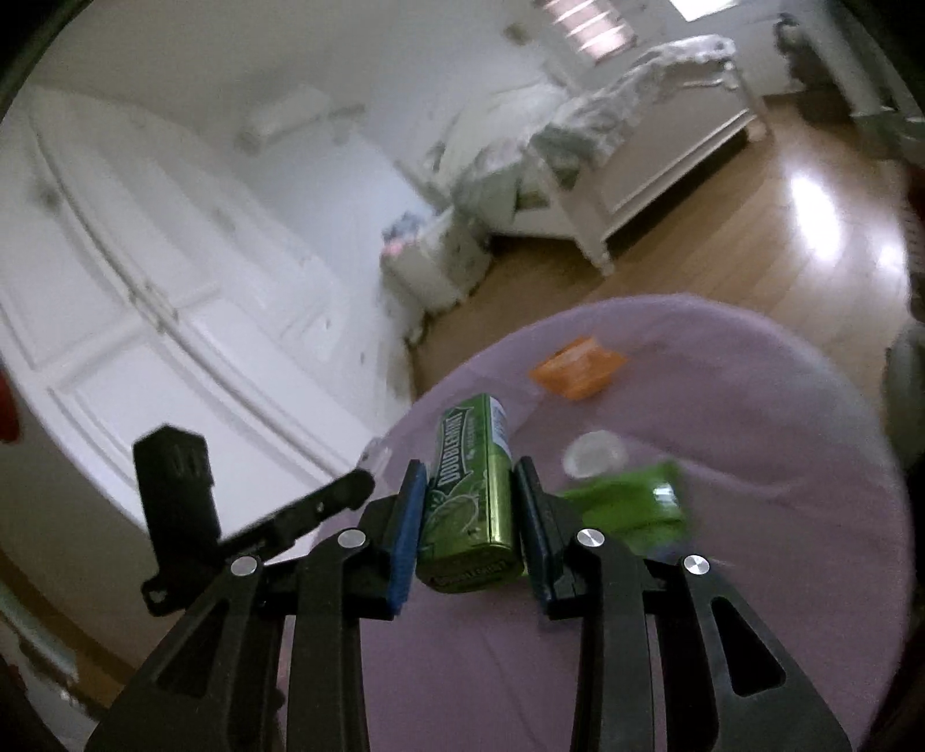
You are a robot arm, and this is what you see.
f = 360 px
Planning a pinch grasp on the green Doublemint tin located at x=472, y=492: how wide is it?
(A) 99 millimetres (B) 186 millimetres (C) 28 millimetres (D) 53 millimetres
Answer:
(C) 28 millimetres
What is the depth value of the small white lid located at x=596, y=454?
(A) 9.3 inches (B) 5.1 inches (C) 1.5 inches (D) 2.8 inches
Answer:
(A) 9.3 inches
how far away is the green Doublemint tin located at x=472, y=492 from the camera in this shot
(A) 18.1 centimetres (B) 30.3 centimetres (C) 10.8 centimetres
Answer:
(C) 10.8 centimetres
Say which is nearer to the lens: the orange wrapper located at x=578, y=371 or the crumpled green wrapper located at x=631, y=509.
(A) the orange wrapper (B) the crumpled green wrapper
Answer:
(B) the crumpled green wrapper
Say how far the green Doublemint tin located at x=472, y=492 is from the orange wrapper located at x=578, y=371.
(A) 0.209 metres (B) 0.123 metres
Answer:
(A) 0.209 metres
